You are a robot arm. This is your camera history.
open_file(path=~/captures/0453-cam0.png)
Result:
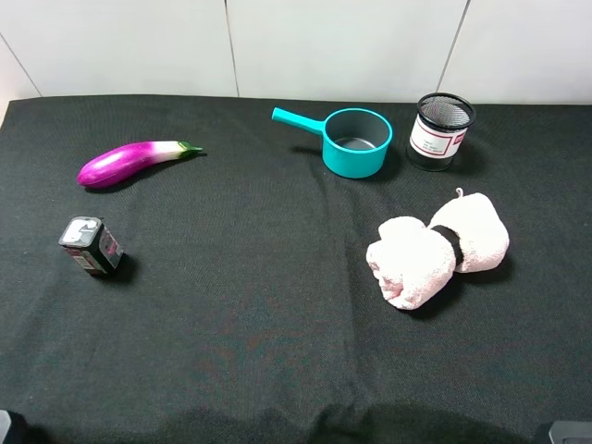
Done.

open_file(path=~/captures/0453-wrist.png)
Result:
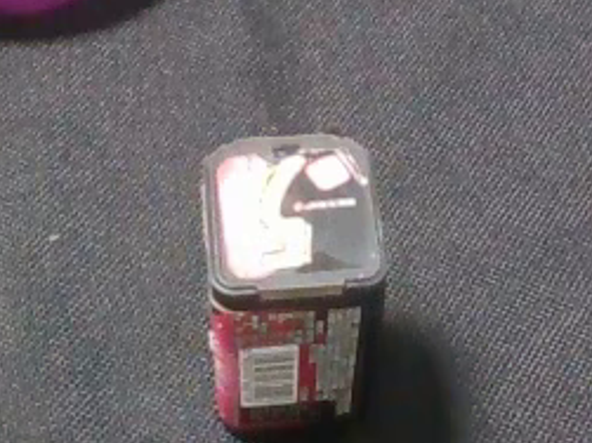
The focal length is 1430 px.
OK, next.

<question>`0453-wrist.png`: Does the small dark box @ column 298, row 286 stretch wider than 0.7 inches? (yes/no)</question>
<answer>yes</answer>
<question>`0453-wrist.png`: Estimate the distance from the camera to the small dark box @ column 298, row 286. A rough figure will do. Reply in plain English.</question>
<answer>Somewhere near 13 inches.</answer>
